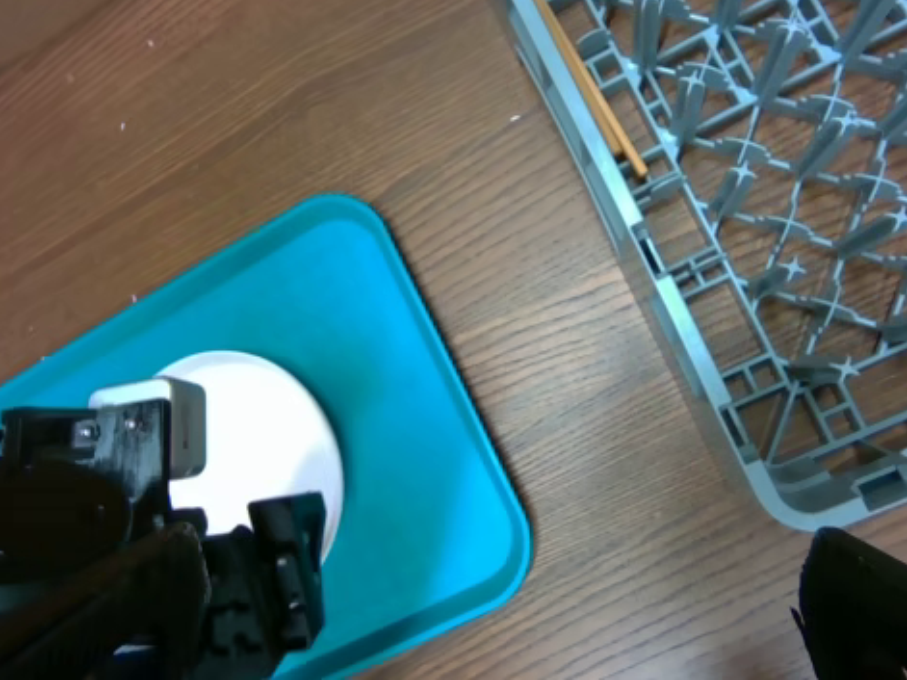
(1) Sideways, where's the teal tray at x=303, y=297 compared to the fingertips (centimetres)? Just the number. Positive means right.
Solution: -14.5
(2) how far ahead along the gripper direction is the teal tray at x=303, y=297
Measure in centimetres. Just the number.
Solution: 34.8
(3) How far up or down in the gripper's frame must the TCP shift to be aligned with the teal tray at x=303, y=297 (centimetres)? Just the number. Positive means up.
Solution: -9.4
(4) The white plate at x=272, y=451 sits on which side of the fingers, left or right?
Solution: left
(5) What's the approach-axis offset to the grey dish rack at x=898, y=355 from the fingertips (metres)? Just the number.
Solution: 0.254
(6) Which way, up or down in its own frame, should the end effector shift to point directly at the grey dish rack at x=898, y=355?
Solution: down
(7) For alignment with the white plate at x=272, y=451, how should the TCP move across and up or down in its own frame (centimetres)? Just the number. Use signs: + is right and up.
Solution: -16.6, -19.3
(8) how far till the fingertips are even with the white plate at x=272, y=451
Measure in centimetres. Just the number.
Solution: 29.7
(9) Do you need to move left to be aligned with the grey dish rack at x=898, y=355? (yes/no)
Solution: No
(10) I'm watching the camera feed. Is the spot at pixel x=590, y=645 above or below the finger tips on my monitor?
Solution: Below
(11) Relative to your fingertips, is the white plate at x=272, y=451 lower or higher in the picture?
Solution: Higher
